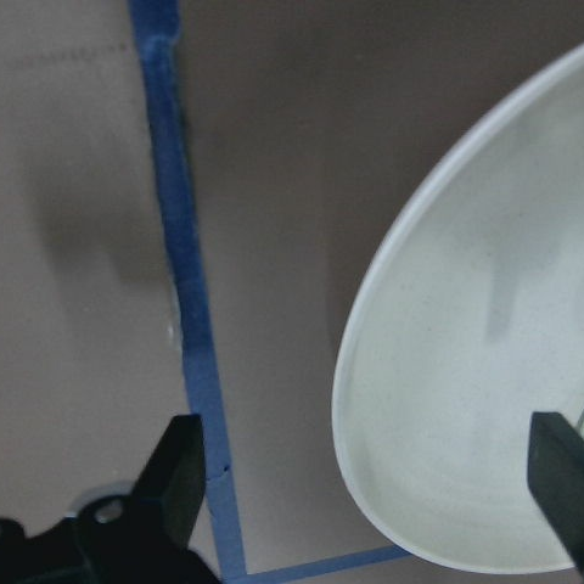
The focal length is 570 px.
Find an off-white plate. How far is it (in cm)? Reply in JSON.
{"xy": [487, 316], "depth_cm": 17.5}
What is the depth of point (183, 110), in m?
0.13
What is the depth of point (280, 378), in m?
0.18
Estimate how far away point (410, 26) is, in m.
0.13
